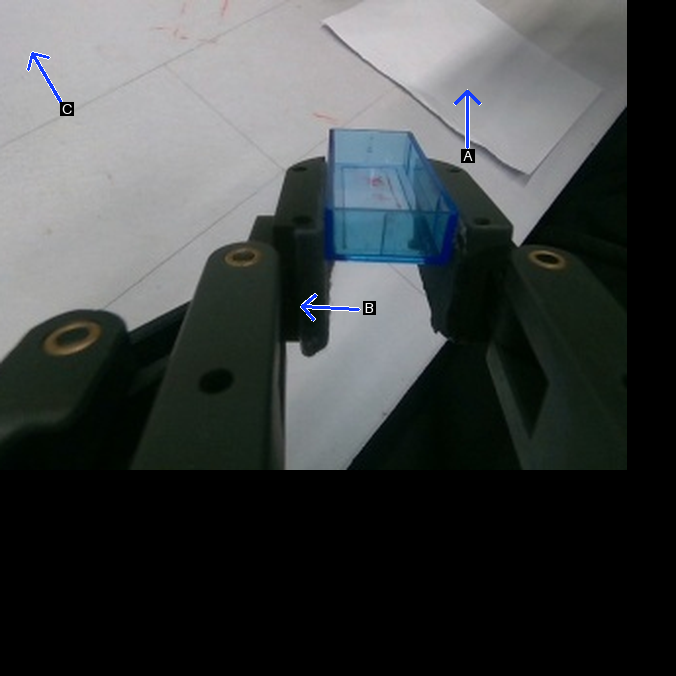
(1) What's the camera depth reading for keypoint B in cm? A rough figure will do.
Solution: 9 cm.
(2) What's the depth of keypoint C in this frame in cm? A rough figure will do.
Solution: 22 cm.
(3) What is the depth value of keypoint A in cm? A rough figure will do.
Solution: 24 cm.
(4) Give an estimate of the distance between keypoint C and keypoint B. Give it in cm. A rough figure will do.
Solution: 22 cm.
